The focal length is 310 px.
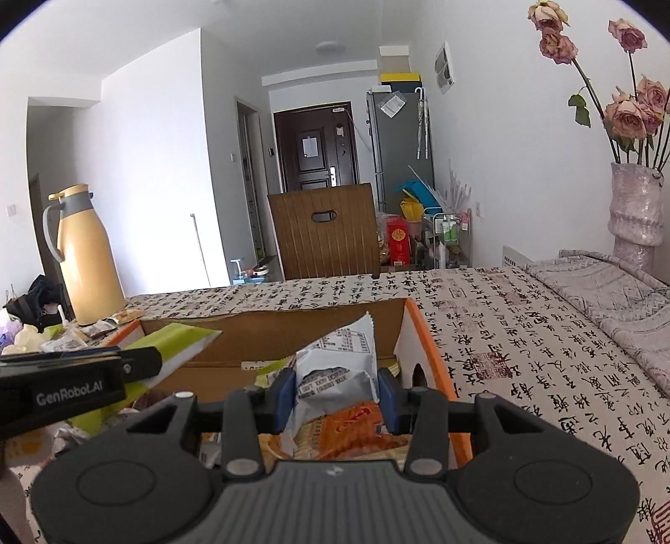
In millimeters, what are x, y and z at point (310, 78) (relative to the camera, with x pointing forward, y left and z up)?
(3601, 373, 3184)

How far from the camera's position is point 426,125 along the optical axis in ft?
8.117

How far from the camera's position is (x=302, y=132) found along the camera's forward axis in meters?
4.100

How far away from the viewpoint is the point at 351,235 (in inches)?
44.23

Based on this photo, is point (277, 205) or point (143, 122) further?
point (143, 122)

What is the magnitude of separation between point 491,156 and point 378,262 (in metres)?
0.874

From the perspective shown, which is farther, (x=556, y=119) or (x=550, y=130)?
(x=550, y=130)

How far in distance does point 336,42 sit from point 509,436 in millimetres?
4036

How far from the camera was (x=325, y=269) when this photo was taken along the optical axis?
1142 millimetres

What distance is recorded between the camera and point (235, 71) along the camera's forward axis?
2.691 metres

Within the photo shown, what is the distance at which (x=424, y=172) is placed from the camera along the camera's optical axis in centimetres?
266.1

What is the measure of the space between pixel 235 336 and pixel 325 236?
2.742 ft

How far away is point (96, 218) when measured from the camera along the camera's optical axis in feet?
1.704

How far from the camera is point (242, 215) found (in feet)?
10.187

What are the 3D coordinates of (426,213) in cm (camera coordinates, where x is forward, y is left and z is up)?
(238.7, -73.4, 72.3)

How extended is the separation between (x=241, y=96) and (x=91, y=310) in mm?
3473

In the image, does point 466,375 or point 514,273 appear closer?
point 466,375

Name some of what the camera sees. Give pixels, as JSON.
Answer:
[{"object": "green packet", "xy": [180, 347]}]
